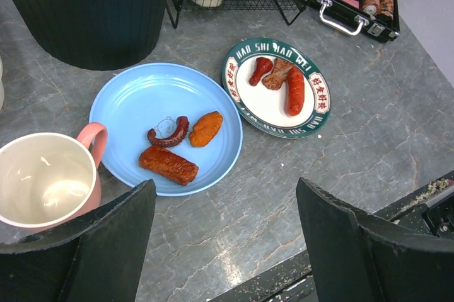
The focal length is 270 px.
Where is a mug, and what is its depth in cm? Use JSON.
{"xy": [41, 187], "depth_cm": 28.2}
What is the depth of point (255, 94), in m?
0.454
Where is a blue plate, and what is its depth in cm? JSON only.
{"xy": [159, 91], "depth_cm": 39.8}
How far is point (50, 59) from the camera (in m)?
0.375
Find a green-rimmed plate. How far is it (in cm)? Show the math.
Pixel: (260, 102)
Endpoints: (231, 50), (321, 125)
Size in the image = √((321 - 231)² + (125 - 50)²) = 117 px
Actual size ≈ 19.7 cm
Distance from the camera = focal length × actual size / size in the image = 270 × 19.7 / 117 = 45.5 cm
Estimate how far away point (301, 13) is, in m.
0.587
